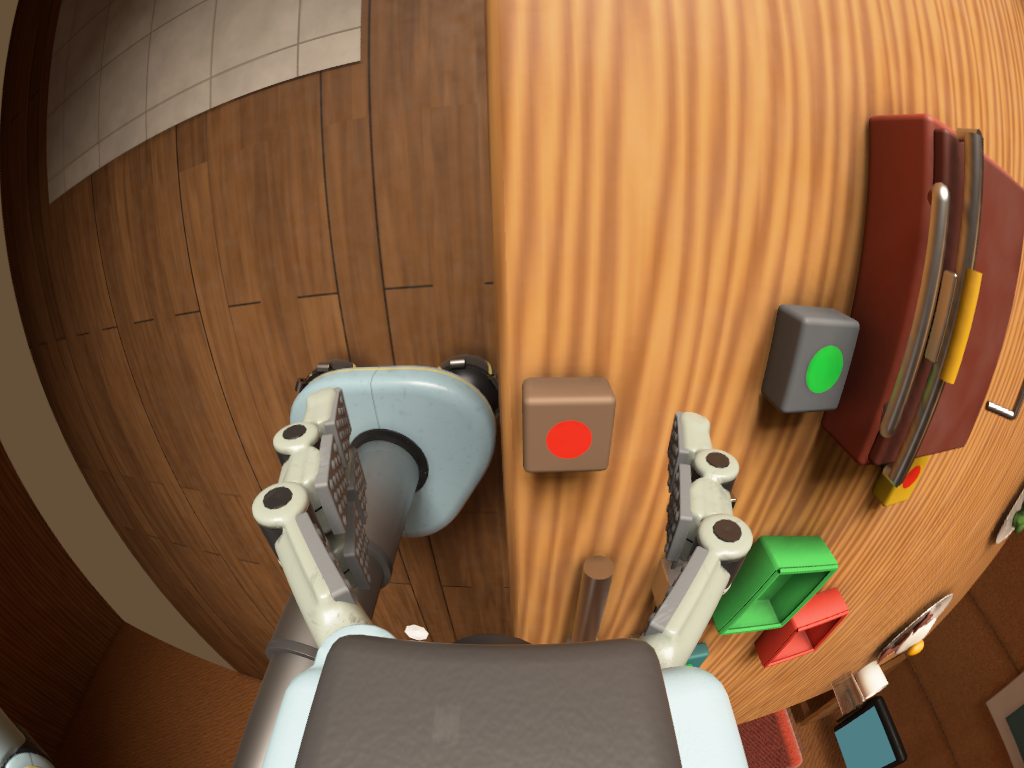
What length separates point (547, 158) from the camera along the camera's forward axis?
17.2 centimetres

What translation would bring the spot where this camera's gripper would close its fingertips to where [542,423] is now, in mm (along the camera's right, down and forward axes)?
(16, 1, 60)

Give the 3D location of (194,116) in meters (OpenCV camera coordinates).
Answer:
(-0.911, -0.767, 0.727)

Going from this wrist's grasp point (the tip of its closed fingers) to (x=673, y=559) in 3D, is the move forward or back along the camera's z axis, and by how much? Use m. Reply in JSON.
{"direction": "back", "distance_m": 0.045}

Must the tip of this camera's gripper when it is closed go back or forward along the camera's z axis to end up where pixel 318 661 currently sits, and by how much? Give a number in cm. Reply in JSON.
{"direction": "back", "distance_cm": 9.7}

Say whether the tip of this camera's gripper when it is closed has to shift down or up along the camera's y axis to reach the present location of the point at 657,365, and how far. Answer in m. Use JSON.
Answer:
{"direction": "up", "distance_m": 0.030}

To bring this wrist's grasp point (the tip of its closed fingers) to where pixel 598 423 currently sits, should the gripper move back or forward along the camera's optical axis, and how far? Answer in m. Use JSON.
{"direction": "forward", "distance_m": 0.059}

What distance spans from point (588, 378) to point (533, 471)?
5.9 centimetres

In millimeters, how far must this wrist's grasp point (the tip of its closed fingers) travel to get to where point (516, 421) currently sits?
94

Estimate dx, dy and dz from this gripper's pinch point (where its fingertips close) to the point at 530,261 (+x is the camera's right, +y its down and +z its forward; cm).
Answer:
(0.9, -8.0, 5.1)

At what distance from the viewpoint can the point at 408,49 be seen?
0.71 m

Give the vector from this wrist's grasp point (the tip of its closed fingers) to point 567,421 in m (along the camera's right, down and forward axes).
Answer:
(0.028, -0.001, 0.058)

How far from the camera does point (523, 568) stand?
29.9 centimetres

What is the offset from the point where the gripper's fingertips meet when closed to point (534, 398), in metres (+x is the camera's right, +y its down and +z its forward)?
(0.011, -0.012, 0.056)

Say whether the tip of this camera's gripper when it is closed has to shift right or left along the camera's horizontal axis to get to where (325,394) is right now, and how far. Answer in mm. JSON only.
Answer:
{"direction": "left", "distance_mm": 63}

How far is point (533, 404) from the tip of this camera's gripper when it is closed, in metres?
0.06

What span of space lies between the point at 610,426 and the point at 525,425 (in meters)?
0.04

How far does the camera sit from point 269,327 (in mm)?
1024

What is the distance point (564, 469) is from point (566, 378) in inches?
1.96

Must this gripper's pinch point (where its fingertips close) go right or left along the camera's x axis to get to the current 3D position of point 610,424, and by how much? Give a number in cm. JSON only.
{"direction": "right", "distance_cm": 5.1}
